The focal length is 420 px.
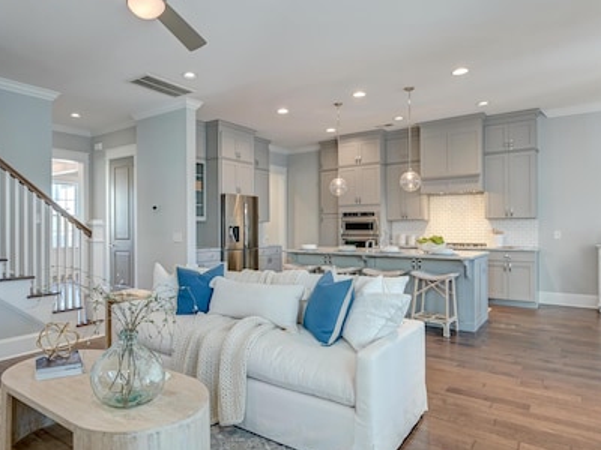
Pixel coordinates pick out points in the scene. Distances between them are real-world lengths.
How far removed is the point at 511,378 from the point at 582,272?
157 inches

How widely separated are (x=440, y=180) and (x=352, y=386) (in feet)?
18.2

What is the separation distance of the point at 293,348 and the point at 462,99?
15.6 feet

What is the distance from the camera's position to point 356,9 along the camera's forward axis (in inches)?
131

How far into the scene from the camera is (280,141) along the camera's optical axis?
821cm

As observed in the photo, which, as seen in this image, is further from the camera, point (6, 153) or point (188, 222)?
point (188, 222)

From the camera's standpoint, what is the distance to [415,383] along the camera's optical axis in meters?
2.72

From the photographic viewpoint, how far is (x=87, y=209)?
262 inches

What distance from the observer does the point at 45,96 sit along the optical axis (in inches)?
183

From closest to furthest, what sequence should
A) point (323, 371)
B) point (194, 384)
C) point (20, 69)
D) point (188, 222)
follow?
point (194, 384), point (323, 371), point (20, 69), point (188, 222)

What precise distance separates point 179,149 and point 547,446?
4.65m

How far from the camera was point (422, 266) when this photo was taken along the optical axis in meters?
5.36

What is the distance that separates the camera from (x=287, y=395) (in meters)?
2.37

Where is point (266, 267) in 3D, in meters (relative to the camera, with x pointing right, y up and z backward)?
(-0.63, -0.75, -7.28)

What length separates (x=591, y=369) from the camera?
3980mm

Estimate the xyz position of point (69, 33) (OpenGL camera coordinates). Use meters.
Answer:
(-1.94, 1.62, -3.31)

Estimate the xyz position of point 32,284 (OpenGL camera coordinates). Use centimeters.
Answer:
(-273, -60, -389)

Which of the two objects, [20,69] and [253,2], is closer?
[253,2]

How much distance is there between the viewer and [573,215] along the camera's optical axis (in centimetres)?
692

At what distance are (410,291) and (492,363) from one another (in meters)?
1.60

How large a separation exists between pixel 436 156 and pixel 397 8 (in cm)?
407

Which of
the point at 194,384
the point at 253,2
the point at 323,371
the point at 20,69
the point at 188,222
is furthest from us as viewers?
the point at 188,222

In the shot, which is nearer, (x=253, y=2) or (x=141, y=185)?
(x=253, y=2)
